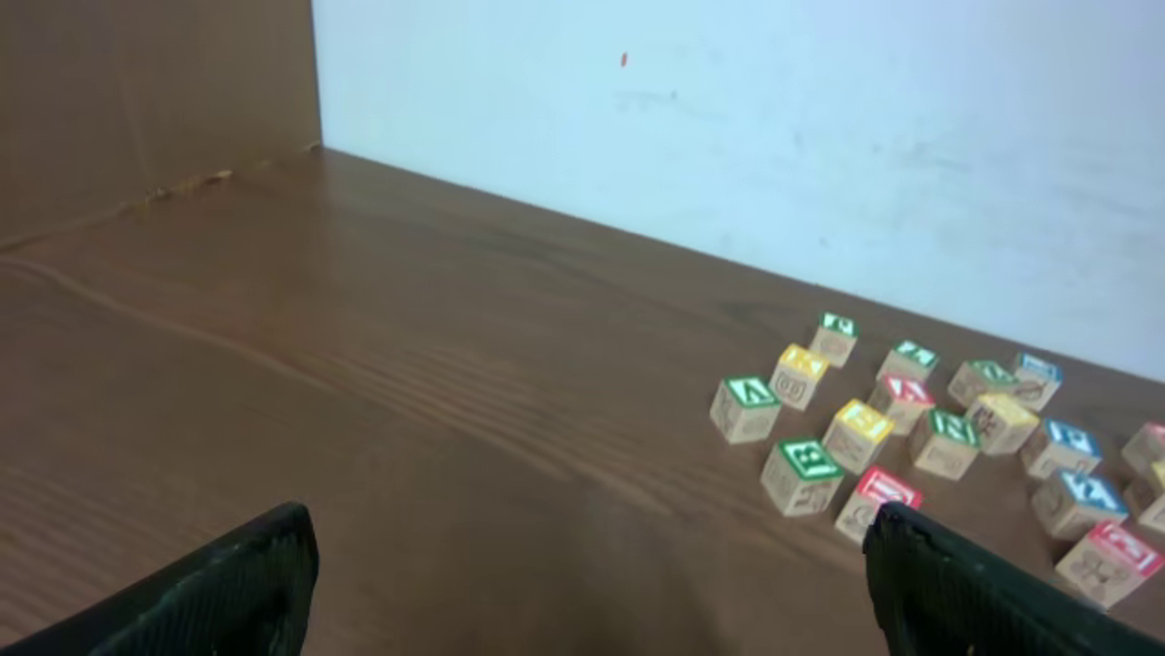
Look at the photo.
Operator: will need to grip the wooden block at pixel (803, 474), how wide is it
(in centimetres) Digits only.
Robot: 3.9
